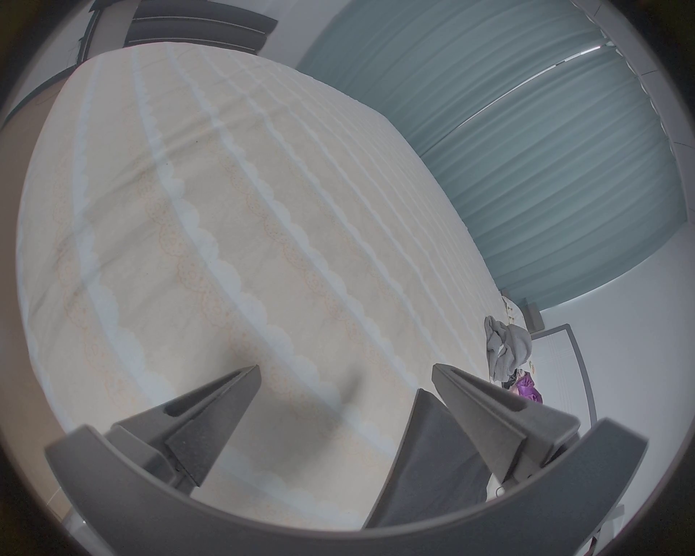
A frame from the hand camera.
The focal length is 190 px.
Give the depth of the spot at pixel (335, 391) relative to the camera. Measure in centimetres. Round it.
approximately 13 centimetres

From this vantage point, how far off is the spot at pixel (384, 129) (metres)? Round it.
approximately 0.70 metres

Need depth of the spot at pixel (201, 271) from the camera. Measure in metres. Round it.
approximately 0.11 metres

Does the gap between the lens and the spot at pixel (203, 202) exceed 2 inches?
yes

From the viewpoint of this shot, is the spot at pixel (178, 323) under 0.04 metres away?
no

